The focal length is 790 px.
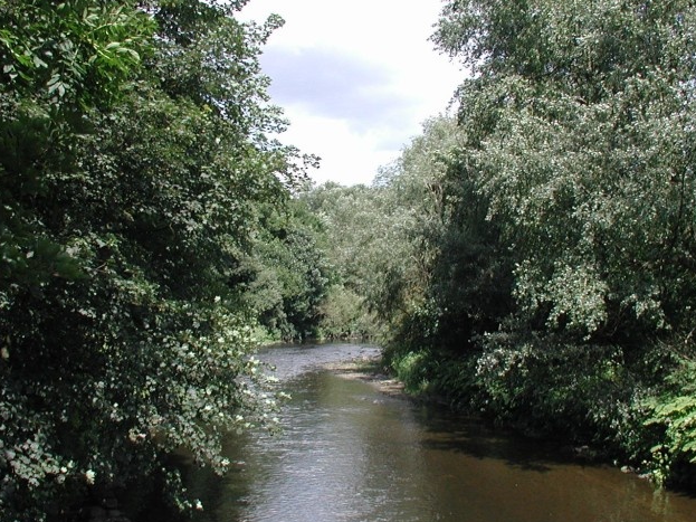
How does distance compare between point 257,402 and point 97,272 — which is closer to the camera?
point 97,272

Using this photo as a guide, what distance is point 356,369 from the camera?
4084cm

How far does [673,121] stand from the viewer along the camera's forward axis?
48.7ft

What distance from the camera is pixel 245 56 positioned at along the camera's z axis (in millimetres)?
13883

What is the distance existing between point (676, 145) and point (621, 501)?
691cm

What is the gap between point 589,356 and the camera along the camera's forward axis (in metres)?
18.7

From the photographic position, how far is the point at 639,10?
16.8m

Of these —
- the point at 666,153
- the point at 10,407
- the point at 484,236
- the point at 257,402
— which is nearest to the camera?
the point at 10,407

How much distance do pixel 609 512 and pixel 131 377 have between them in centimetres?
939

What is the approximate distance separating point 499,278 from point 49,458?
17669 mm

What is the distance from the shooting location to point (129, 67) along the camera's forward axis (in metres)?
6.89

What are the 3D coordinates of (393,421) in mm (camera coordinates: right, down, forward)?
(1426, 5031, 24683)

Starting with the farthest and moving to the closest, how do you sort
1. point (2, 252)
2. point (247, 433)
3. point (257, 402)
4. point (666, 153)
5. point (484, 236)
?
point (484, 236)
point (247, 433)
point (666, 153)
point (257, 402)
point (2, 252)

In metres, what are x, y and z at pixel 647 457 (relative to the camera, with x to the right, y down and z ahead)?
(6.53, 4.29, 17.30)

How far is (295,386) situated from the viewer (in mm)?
33216

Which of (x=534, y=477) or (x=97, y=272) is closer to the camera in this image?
(x=97, y=272)

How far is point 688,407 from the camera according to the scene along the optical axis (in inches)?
616

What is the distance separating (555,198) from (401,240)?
14821 millimetres

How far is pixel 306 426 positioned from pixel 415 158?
1474 centimetres

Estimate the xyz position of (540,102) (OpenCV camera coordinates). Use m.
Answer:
(4.61, -3.80, 19.06)

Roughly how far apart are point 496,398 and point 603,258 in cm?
854

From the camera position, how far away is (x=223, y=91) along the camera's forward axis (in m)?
13.5

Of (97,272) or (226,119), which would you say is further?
(226,119)
